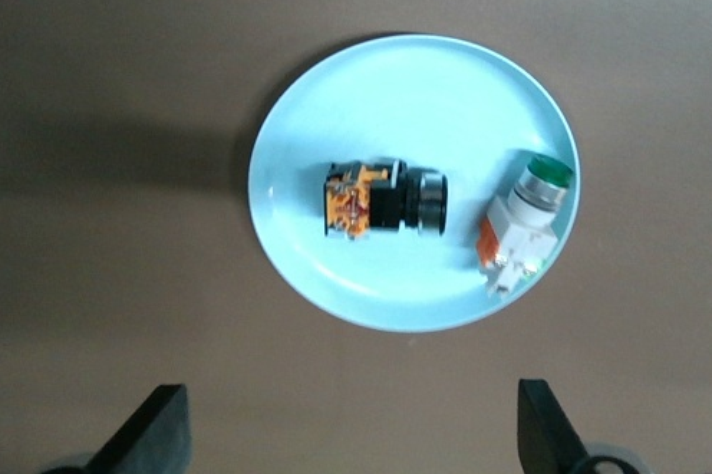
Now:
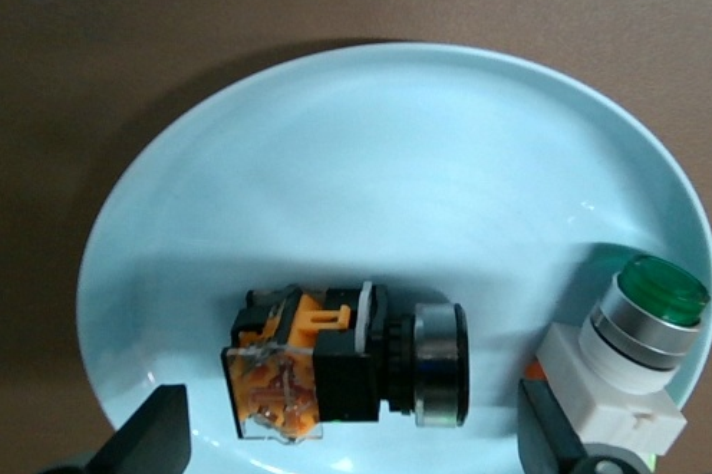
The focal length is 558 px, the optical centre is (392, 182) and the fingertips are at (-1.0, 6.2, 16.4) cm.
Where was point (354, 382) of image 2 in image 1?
[391, 203]
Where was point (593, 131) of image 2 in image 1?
[520, 88]
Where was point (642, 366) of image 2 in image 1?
[538, 209]
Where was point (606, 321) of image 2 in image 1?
[521, 187]
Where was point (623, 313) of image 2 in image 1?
[530, 182]
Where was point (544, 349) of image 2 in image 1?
[489, 209]
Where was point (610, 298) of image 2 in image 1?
[524, 175]
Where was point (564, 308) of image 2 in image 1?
[502, 186]
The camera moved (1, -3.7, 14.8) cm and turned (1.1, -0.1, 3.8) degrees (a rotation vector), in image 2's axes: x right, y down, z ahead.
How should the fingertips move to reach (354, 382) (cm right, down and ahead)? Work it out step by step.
Match in image 1: (391, 203)
Lens distortion: small
Corrected for the turn = (391, 203) rotated by (-1.1, 0.1, -3.8) degrees = (394, 214)
Parallax in y = 214 − 382 = -168 px
Pixels from centre = 214 − 182 = 32 px
Depth = (focal length × move down − pixels from centre × move ahead) ÷ parallax = (558 × (-3.7) − 32 × 14.8) ÷ (-168) = (-2064.6 − 473.6) ÷ (-168) = -2538.2 ÷ (-168) = 15.1 cm
Right of the camera = (x − centre x) × depth ÷ focal length = (354 − 392) × 15.1 ÷ 558 = -1.0 cm
Down from the camera = (y − centre y) × depth ÷ focal length = (382 − 182) × 15.1 ÷ 558 = 5.4 cm
From the fingertips = (right, down, depth) − fingertips = (-1.0, 5.4, 15.1) − (-1.0, 6.2, 16.4) = (0.0, -0.8, -1.3) cm
Between the fingers? yes
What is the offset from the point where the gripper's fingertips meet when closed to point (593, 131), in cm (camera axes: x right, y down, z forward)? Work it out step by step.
Match in image 1: (520, 88)
Lens distortion: small
Corrected for the turn = (520, 88) rotated by (-1.1, 0.1, -3.8) degrees = (514, 91)
Parallax in x = 514 − 593 = -79 px
Pixels from centre = 514 − 392 = 122 px
Depth = (focal length × move right − pixels from centre × move ahead) ÷ parallax = (558 × 1 − 122 × 14.8) ÷ (-79) = (558 − 1805.6) ÷ (-79) = -1247.6 ÷ (-79) = 15.8 cm
Right of the camera = (x − centre x) × depth ÷ focal length = (593 − 392) × 15.8 ÷ 558 = 5.7 cm
Down from the camera = (y − centre y) × depth ÷ focal length = (131 − 182) × 15.8 ÷ 558 = -1.4 cm
From the fingertips = (right, down, depth) − fingertips = (5.7, -1.4, 15.8) − (-1.0, 6.2, 16.4) = (6.7, -7.6, -0.6) cm
Between the fingers? no
